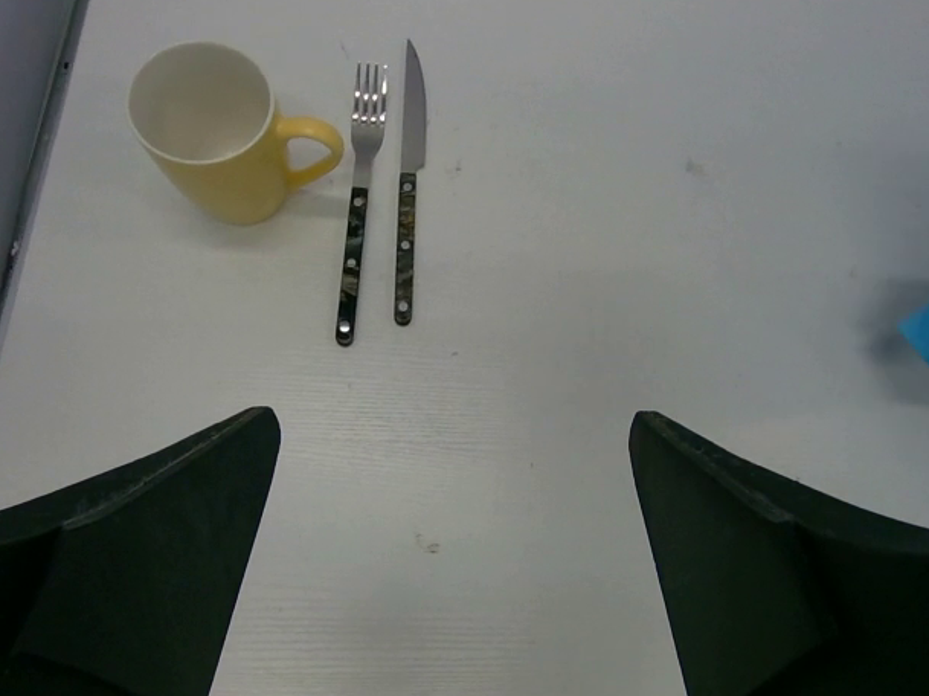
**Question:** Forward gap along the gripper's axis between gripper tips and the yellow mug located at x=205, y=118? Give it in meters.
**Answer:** 0.279 meters from the fingertips.

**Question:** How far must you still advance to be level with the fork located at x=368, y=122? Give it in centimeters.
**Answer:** About 33.7 centimeters along the axis.

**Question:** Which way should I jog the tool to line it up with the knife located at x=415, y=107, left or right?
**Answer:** The answer is left.

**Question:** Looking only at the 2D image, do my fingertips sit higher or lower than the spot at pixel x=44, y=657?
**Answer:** In the 2D image, the fingertips appear higher than the spot at pixel x=44, y=657.

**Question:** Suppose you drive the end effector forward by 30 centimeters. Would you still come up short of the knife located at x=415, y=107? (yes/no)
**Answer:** Yes.

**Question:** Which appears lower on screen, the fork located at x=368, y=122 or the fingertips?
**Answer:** In the photo, the fingertips appear lower than the fork located at x=368, y=122.

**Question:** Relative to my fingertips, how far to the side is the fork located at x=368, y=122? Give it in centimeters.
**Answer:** Looks like 7.8 centimeters left.

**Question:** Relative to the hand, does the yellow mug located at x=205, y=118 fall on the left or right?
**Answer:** Left, as far as I can tell.

